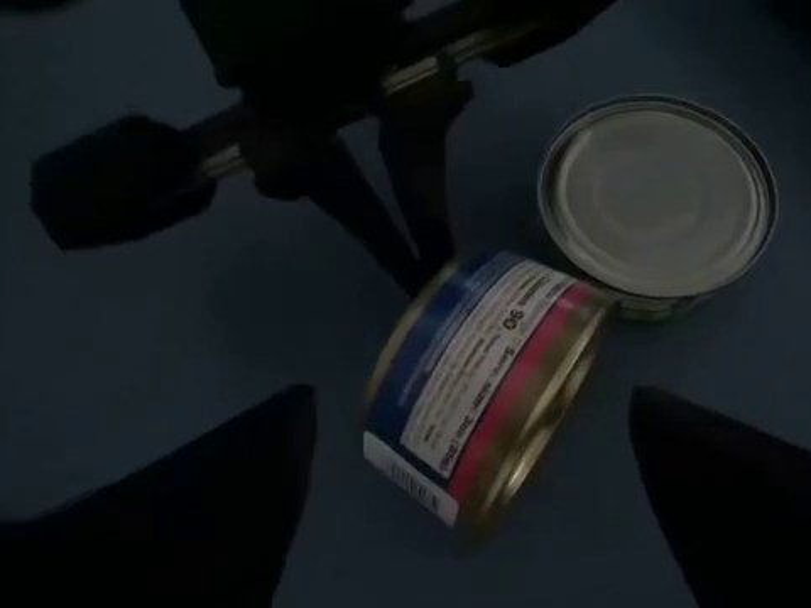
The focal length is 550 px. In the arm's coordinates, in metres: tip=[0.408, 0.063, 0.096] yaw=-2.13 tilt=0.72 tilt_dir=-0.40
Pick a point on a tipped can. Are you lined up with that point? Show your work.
Tipped can: at (480, 389)
Going straight down, the gripper lands at: (478, 422)
Offset right in the image ≈ 0.001 m
Offset up in the image ≈ 0.008 m
Image right, in the arm's axes = (cos(yaw), sin(yaw)) = (cos(-2.13), sin(-2.13)) = (-0.531, -0.848)
Image up, in the arm's axes = (-sin(yaw), cos(yaw)) = (0.848, -0.531)
Move = offset right × image right + offset up × image up = 0.001 × (-0.531, -0.848) + 0.008 × (0.848, -0.531) = (0.006, -0.005) m
New position = tip + move = (0.408, 0.063) + (0.006, -0.005) = (0.414, 0.058) m
Distance to move = √(0.006² + (-0.005)²) = 0.008 m
Lined up (within 0.02 m)? 0.008 < 0.02, so yes
